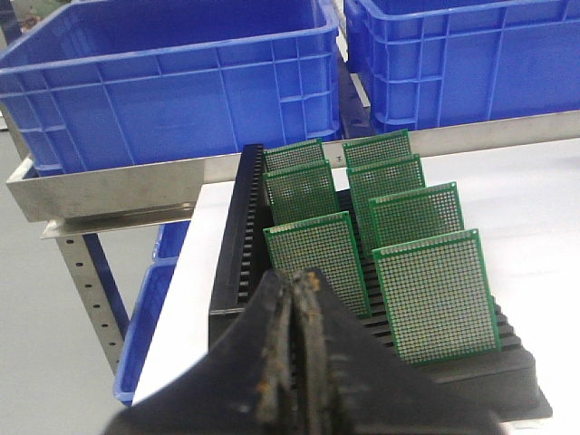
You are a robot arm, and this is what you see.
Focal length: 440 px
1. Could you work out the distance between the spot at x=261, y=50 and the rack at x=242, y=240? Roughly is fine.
Approx. 29 cm
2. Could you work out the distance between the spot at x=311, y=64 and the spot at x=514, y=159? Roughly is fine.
Approx. 28 cm
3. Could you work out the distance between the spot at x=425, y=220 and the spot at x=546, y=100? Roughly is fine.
Approx. 38 cm
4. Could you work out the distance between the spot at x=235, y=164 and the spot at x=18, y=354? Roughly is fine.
Approx. 126 cm
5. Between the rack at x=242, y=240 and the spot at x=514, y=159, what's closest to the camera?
The rack at x=242, y=240
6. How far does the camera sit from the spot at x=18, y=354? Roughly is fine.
Approx. 141 cm
